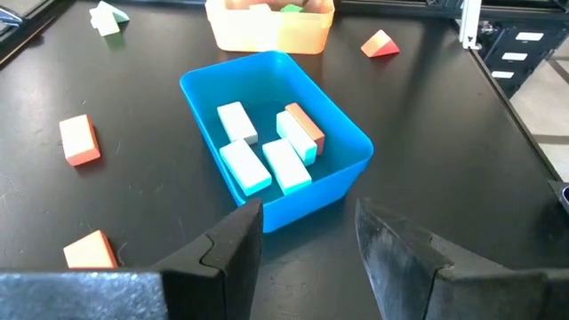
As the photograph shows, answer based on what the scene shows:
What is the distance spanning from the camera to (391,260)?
79 mm

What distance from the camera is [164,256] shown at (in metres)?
0.249

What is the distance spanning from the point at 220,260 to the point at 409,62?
475mm

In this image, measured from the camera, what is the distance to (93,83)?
1.299 ft

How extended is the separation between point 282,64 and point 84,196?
255 mm

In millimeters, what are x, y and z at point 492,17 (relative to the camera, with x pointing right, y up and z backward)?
(391, 276, -542)

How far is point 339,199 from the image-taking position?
0.290 m

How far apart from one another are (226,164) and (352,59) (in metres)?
0.277

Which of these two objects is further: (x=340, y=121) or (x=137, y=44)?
(x=137, y=44)

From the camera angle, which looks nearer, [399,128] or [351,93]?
[399,128]

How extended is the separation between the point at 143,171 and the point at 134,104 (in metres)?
0.116

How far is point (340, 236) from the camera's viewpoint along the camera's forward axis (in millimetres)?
265

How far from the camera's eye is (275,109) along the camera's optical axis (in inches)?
14.48

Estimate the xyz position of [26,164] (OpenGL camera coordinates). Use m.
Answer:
(-0.279, -0.003, -0.306)

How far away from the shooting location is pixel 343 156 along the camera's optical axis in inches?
11.42

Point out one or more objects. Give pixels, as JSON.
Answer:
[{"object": "blue tray", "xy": [276, 133]}]

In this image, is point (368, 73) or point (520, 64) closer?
point (368, 73)

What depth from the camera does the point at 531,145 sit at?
34.7 centimetres
